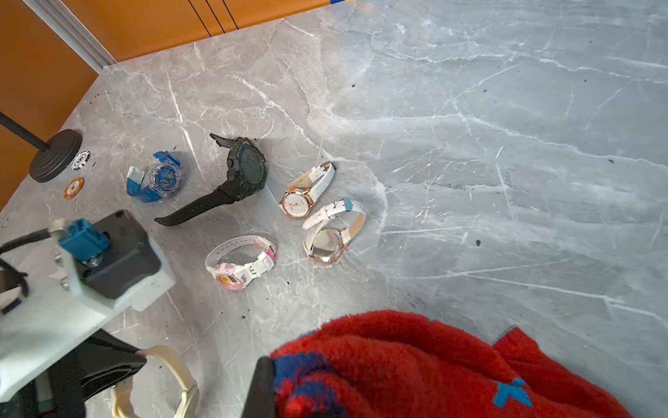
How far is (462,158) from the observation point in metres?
0.285

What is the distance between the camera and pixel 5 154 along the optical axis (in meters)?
0.531

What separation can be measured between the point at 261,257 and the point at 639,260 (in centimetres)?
27.0

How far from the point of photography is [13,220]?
1.570 feet

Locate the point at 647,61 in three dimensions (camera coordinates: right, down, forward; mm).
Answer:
(262, -116, 280)

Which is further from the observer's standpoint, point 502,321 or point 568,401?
point 502,321

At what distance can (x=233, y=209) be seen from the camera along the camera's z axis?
0.337 m

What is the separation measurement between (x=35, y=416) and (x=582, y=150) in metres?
0.391

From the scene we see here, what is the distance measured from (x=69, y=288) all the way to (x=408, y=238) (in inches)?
9.27

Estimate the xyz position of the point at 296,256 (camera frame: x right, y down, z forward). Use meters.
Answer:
(-0.038, 0.043, 0.285)

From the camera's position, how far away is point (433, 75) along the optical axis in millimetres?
345

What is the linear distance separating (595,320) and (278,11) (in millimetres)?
599

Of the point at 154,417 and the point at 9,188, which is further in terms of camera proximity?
the point at 9,188

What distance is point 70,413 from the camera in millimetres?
141

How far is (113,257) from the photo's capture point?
0.465ft

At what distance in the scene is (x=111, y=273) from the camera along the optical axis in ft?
0.460

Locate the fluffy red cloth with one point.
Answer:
(439,387)

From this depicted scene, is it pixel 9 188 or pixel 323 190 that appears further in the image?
pixel 9 188
